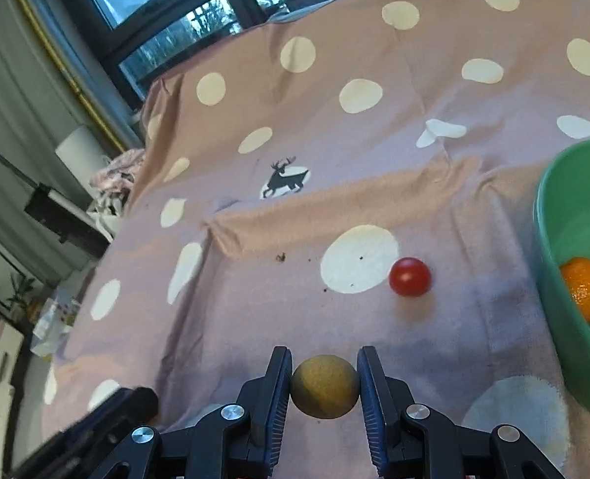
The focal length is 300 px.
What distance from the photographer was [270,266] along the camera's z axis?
0.287 m

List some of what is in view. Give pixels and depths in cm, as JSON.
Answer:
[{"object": "tan round fruit", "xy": [325, 385], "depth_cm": 9.8}]

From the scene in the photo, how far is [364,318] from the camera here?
0.206 metres

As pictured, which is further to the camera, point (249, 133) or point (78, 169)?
point (78, 169)

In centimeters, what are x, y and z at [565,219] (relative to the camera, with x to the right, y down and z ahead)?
(18.1, -2.1, 14.6)

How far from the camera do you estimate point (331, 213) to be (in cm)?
28.0

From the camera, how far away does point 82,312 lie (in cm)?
41.1

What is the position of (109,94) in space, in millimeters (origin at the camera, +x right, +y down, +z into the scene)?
(-804, -644, 1026)

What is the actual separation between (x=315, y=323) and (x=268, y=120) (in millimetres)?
420

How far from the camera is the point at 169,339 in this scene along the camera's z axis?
23.7 cm

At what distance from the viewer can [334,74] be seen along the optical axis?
1.507 feet

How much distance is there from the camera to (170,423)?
0.642 ft

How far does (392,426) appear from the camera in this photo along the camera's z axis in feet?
0.206

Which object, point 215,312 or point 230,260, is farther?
point 230,260

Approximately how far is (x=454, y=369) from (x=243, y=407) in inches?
5.08

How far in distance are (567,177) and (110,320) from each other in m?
0.499

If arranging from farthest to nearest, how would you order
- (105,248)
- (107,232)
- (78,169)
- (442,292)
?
(105,248), (78,169), (107,232), (442,292)

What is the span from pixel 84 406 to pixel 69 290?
1788 millimetres
